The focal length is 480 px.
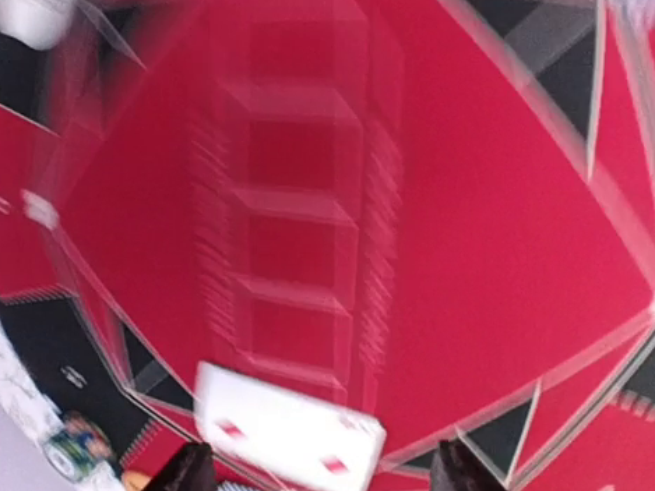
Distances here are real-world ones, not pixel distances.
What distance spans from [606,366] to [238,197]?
15.8 centimetres

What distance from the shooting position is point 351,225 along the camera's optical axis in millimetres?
172

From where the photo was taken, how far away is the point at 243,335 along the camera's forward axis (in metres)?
0.205

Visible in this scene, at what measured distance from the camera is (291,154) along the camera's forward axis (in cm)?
17.0

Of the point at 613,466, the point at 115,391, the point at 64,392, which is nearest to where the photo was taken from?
the point at 613,466

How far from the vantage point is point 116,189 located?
20.1 centimetres

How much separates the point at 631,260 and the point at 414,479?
0.138 m

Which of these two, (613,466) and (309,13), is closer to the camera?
(309,13)

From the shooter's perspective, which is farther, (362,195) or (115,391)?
(115,391)

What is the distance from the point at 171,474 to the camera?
0.258 ft

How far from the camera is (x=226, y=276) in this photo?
0.646ft

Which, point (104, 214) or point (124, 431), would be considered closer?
point (104, 214)

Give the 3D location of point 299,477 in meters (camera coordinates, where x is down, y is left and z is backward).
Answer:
(0.120, 0.014, -0.226)

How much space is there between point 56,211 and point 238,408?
0.137 meters

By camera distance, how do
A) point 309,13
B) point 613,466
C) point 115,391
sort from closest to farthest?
point 309,13 → point 613,466 → point 115,391

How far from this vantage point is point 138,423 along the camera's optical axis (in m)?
0.256

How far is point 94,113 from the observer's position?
0.192 meters

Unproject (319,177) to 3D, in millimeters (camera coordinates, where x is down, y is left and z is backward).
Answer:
(-24, 3, -169)

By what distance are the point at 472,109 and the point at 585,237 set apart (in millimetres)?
58

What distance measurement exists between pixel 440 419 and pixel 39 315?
237mm

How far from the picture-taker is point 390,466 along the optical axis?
0.206 m

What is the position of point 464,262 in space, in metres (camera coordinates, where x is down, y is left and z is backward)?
(0.006, -0.048, -0.163)

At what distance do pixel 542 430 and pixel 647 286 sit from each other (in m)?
0.074
